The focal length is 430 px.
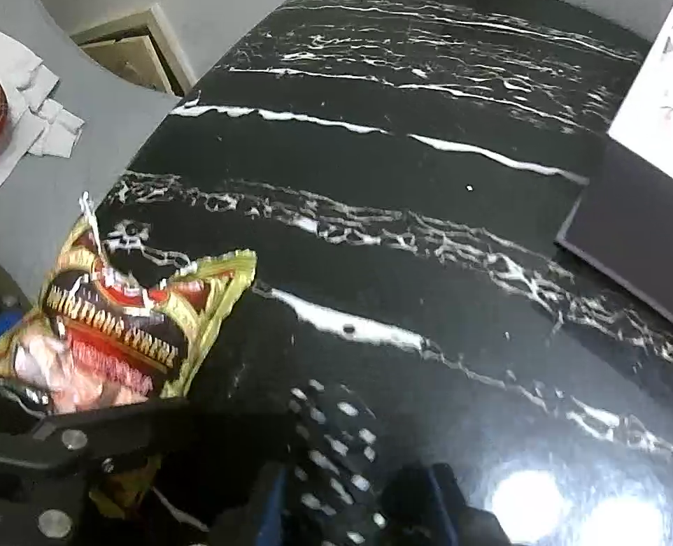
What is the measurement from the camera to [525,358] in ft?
0.42

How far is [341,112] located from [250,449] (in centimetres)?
15.9

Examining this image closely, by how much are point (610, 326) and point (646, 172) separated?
2.22 inches

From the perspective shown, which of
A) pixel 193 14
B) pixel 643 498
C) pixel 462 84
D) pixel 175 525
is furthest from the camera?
pixel 193 14

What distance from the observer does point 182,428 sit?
0.407 feet

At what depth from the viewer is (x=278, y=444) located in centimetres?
13.1

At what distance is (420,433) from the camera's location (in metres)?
0.12

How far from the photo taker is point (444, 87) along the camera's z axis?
0.20 meters

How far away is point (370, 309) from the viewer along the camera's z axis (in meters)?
0.15

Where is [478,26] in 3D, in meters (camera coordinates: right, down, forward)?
(0.086, -0.164, 0.235)

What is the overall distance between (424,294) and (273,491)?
0.276 ft

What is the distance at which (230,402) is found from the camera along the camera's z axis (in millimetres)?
141

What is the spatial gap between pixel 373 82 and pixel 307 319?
0.14 metres

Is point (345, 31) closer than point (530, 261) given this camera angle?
No

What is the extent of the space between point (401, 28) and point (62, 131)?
0.69 metres

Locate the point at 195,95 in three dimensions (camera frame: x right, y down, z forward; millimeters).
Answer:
(-88, -114, 245)

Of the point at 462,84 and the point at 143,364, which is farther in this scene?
the point at 462,84

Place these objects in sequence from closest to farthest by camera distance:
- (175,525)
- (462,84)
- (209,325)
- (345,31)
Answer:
(175,525) → (209,325) → (462,84) → (345,31)

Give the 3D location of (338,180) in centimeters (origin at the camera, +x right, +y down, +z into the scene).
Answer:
(0.1, -3.9, 18.0)

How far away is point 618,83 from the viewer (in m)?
0.20

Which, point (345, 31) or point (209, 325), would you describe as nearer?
point (209, 325)

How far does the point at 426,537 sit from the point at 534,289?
92 millimetres

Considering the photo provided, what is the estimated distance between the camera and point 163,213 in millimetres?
193
